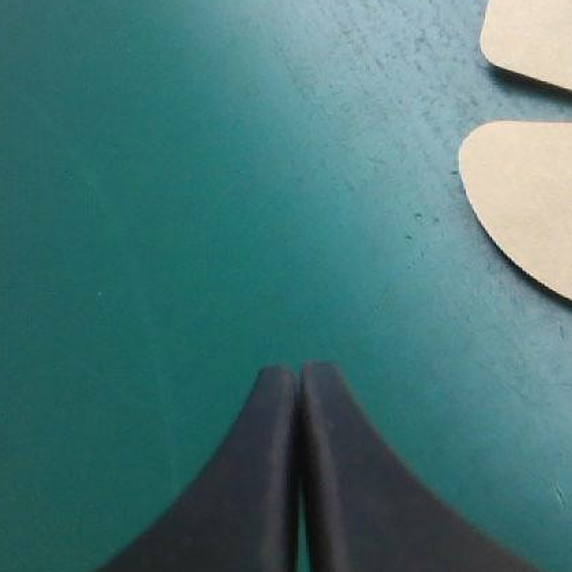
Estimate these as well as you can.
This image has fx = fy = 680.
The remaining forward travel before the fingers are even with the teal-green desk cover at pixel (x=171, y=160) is 35.0 centimetres.
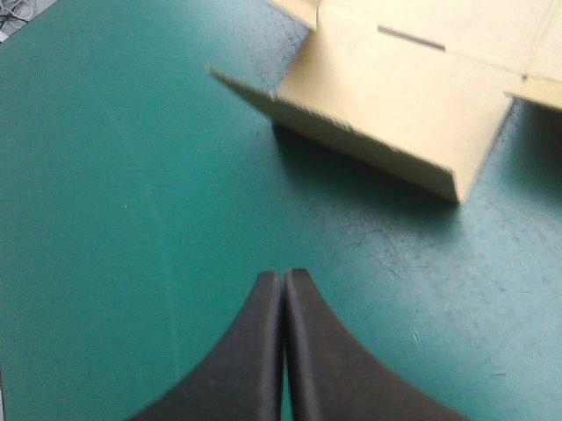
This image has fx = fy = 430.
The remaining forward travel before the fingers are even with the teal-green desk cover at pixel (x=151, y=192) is 29.9 centimetres.
